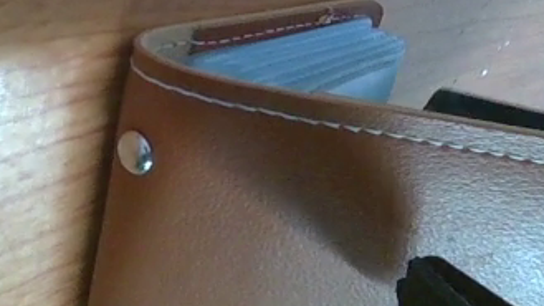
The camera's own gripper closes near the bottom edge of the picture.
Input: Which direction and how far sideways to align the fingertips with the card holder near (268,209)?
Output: Should be 1.2cm to the right.
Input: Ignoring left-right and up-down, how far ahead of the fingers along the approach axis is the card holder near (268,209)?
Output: Close to 0.7cm.
